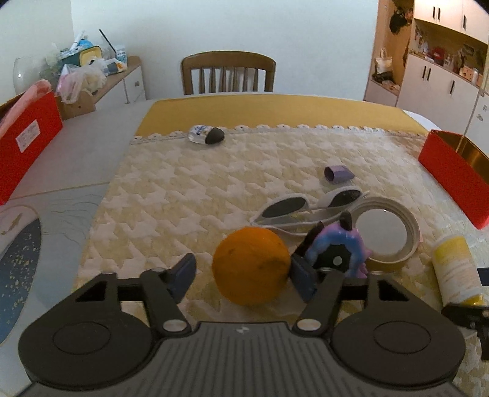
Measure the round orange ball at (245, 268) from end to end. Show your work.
Physical span: about 4.9 cm
Endpoints: (215, 281), (288, 251)
Apparent span = sqrt((288 - 215)^2 + (281 - 251)^2) = 79 px
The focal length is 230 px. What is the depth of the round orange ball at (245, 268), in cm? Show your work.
Distance = focal length * physical span / apparent span = 230 * 4.9 / 79 = 14.3 cm
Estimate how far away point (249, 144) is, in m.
0.316
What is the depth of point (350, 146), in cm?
32.6
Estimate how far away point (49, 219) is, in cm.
21.4
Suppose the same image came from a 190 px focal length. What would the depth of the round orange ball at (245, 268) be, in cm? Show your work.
Distance = focal length * physical span / apparent span = 190 * 4.9 / 79 = 11.8 cm
